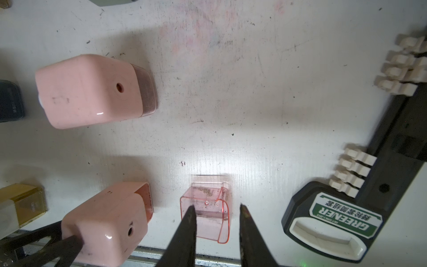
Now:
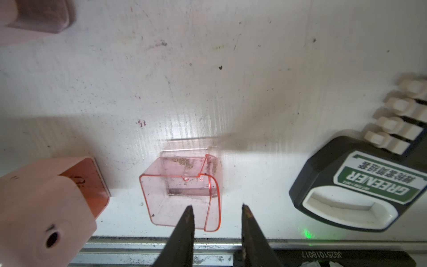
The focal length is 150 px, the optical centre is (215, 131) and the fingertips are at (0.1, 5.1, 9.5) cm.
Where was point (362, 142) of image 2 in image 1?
[327, 186]
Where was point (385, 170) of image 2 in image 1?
[346, 208]
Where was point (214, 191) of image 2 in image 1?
[225, 215]
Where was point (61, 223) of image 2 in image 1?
[135, 222]
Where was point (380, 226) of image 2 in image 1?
[355, 257]
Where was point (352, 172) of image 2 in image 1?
[322, 208]
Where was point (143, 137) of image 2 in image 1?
[182, 172]
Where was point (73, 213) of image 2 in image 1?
[139, 217]
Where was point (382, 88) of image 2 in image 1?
[335, 151]
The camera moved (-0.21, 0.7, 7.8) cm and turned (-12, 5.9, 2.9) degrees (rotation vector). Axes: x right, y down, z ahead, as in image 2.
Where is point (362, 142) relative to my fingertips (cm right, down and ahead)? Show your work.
In image 1: (327, 186)
Lens distortion: small
Without the rotation = (327, 186) rotated by (12, -5.9, -2.9) degrees = (302, 145)
Parallax in x = 302 - 362 = -60 px
Pixels from centre = 302 - 215 = 87 px
Depth = (focal length * move right - pixels from centre * move ahead) / parallax = (150 * (-0.21) - 87 * 7.8) / (-60) = (-31.5 - 678.6) / (-60) = -710.1 / (-60) = 11.8 cm
Right of the camera: about 11.7 cm
Down from the camera: about 0.8 cm
Offset = (right, down, depth) - fingertips = (11.7, 0.8, 11.8) - (0.1, 5.1, 9.5) = (11.6, -4.3, 2.3) cm
Is that point where the fingertips would close? no
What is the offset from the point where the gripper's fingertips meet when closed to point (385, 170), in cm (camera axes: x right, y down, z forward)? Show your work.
In image 1: (346, 208)
Lens distortion: small
Without the rotation = (346, 208) rotated by (12, -5.9, -2.9) degrees = (315, 162)
Parallax in x = 315 - 385 = -70 px
Pixels from centre = 315 - 215 = 100 px
Depth = (focal length * move right - pixels from centre * move ahead) / parallax = (150 * (-0.21) - 100 * 7.8) / (-70) = (-31.5 - 780) / (-70) = -811.5 / (-70) = 11.6 cm
Right of the camera: about 13.3 cm
Down from the camera: about 2.8 cm
Offset = (right, down, depth) - fingertips = (13.3, 2.8, 11.6) - (0.1, 5.1, 9.5) = (13.2, -2.3, 2.1) cm
Is that point where the fingertips would close? no
